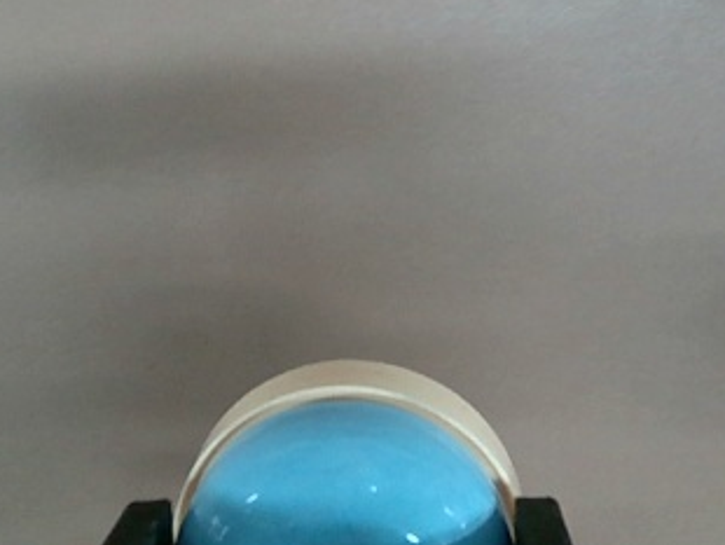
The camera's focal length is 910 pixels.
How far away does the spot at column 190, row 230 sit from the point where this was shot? 11.3 inches
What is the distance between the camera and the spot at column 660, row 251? 10.9 inches
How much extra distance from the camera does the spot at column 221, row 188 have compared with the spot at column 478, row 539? 5.5 inches
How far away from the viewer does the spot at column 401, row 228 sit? 11.1 inches
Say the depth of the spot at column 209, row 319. 11.5 inches
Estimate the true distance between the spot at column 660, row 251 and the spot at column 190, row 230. 5.8 inches
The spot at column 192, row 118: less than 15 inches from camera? Yes
